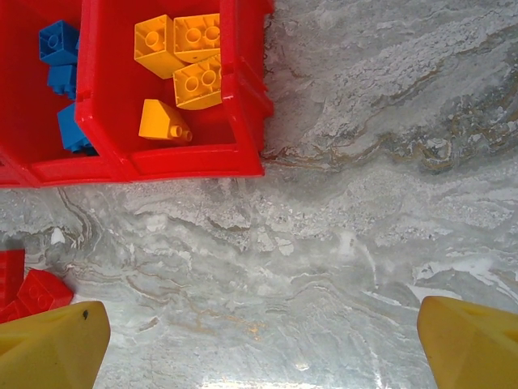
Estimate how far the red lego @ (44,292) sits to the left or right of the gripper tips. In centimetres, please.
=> left by 21.2 centimetres
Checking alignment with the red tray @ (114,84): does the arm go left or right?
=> left
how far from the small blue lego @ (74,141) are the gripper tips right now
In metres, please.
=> 0.277 metres
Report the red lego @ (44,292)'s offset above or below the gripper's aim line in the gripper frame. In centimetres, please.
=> down by 14.5 centimetres
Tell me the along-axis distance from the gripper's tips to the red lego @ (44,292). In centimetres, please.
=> 16.8 centimetres
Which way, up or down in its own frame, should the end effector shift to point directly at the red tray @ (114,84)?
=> up
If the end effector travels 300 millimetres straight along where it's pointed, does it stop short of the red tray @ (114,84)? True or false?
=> false
